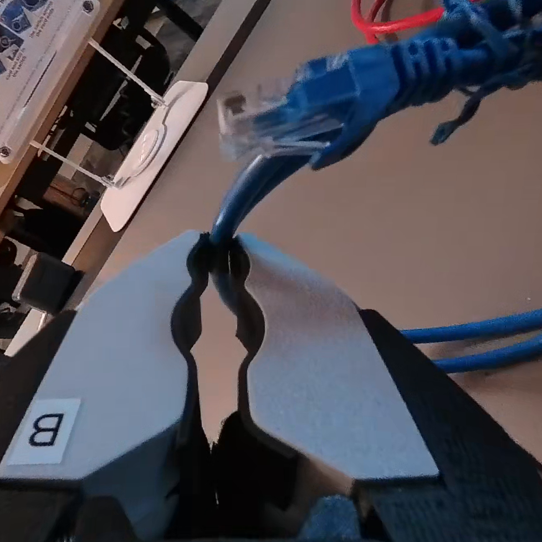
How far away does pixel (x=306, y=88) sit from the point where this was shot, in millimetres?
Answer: It's roughly 73 mm from the lens.
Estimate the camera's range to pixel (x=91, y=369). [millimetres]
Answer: 77 mm.
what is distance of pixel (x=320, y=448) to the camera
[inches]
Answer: Maybe 2.7 in.
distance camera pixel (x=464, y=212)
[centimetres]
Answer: 22.9 cm.
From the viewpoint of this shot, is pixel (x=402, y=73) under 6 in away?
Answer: Yes
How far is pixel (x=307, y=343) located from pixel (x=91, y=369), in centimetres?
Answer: Close to 4.1 cm.
